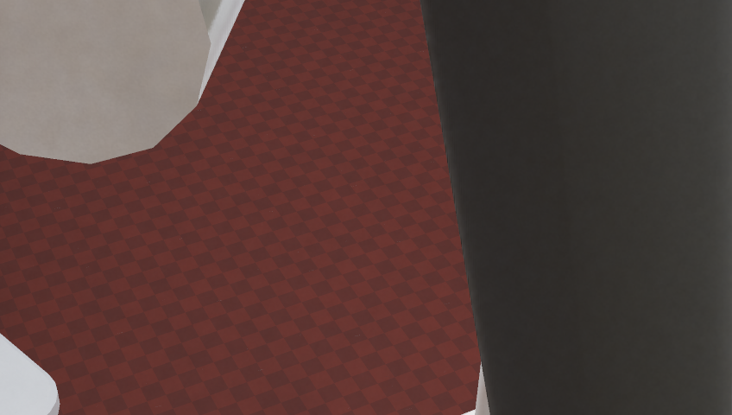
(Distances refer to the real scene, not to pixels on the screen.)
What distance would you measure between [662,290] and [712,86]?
48 mm

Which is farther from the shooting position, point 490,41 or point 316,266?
point 316,266

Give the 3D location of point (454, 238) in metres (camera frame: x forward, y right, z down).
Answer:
(2.096, 0.151, 0.052)

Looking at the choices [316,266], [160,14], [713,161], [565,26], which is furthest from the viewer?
[316,266]

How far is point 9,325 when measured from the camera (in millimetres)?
1903

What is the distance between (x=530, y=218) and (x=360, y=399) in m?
1.584

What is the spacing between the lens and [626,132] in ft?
0.789

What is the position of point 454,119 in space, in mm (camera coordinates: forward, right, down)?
(260, 19, -18)

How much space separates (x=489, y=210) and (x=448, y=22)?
0.046 meters

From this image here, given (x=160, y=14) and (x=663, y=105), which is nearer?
(x=663, y=105)

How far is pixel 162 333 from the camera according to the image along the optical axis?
190.3cm

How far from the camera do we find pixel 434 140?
2.303 metres

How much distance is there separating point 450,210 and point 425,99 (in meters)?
0.331

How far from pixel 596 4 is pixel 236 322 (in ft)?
5.688

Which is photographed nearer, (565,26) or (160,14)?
(565,26)

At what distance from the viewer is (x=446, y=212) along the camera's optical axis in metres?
2.147

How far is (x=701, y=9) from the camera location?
231 mm

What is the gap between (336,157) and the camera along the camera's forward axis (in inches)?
88.66

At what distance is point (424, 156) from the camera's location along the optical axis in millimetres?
2266

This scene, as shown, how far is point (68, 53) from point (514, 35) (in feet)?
0.384

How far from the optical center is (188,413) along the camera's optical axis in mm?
1784

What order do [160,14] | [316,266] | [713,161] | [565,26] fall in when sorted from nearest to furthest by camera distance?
1. [565,26]
2. [713,161]
3. [160,14]
4. [316,266]

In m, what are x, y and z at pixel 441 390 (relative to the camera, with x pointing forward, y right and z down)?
(1.836, 0.113, 0.272)
